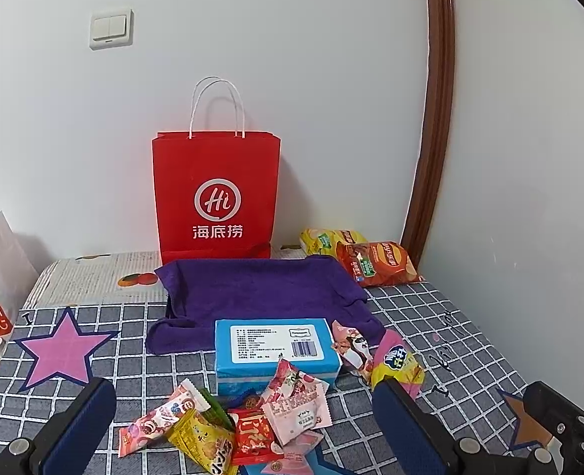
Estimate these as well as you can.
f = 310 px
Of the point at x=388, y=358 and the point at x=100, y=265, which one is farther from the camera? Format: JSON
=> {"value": "point at x=100, y=265"}
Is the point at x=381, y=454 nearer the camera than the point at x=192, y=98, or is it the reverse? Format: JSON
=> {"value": "point at x=381, y=454"}
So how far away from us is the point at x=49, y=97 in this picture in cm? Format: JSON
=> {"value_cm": 44.0}
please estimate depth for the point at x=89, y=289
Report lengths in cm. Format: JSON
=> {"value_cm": 49.2}
